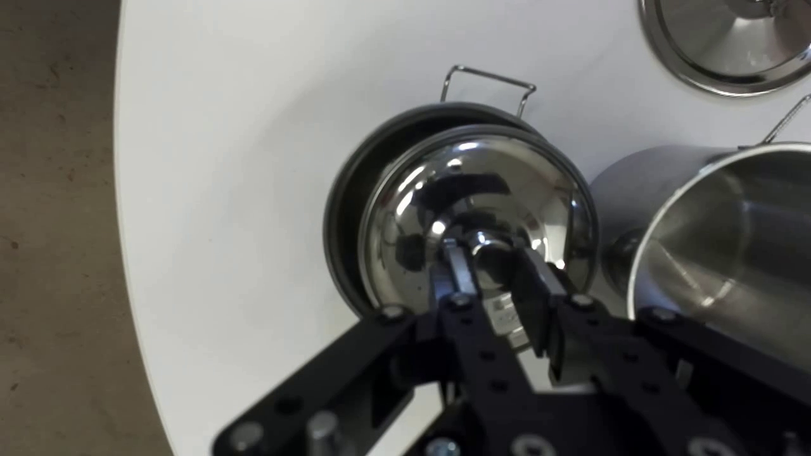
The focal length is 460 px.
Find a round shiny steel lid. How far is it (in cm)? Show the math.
Location: (483, 185)
Opposite edges: (373, 195), (594, 260)
Span in the image = √((594 - 373)² + (260 - 195)²) = 230 px
Actual span ≈ 9.0 cm
Distance = focal length · actual span / span in the image = 460 · 9.0 / 230 = 18.0 cm
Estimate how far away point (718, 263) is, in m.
0.225
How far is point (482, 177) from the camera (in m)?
0.178
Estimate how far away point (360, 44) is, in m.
0.208
